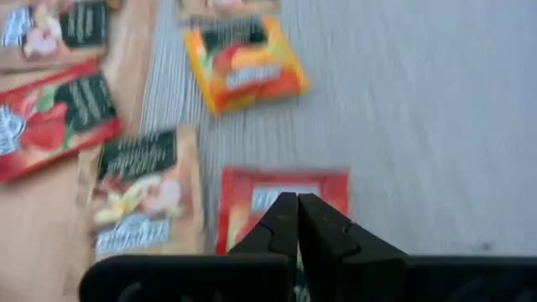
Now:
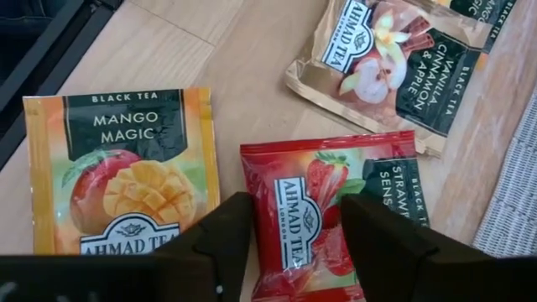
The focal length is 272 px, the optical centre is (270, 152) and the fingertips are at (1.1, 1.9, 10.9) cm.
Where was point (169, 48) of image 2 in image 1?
out of view
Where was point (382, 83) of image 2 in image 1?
[49, 39]
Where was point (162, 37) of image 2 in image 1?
out of view
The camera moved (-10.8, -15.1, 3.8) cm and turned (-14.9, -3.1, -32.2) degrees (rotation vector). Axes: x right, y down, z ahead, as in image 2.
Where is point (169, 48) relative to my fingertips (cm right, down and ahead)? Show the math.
Same point in image 1: out of view, so can't triangulate
Depth ≈ 10.7 cm
Right of the camera = (x − centre x) × depth ÷ focal length = (169 − 270) × 10.7 ÷ 272 = -4.0 cm
Down from the camera = (y − centre y) × depth ÷ focal length = (48 − 152) × 10.7 ÷ 272 = -4.1 cm
Offset = (right, down, depth) − fingertips = (-4.0, -4.1, 10.7) − (1.1, 1.9, 10.9) = (-5.1, -6.0, -0.2) cm
Between the fingers? no
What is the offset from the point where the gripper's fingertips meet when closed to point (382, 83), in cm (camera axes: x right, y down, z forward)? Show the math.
Same point in image 1: (49, 39)
Lens distortion: small
Corrected for the turn = (49, 39) rotated by (14.9, 3.1, 32.2) degrees = (157, -171)
Parallax in y = -171 − 83 = -254 px
Pixels from centre = -171 − 152 = -323 px
Depth = (focal length × move down − pixels from centre × move ahead) ÷ parallax = (272 × (-15.1) − (-323) × 3.8) ÷ (-254) = (-4107.2 − (-1227.4)) ÷ (-254) = -2879.8 ÷ (-254) = 11.3 cm
Right of the camera = (x − centre x) × depth ÷ focal length = (382 − 270) × 11.3 ÷ 272 = 4.7 cm
Down from the camera = (y − centre y) × depth ÷ focal length = (83 − 152) × 11.3 ÷ 272 = -2.9 cm
Offset = (right, down, depth) − fingertips = (4.7, -2.9, 11.3) − (1.1, 1.9, 10.9) = (3.6, -4.8, 0.4) cm
Between the fingers? no
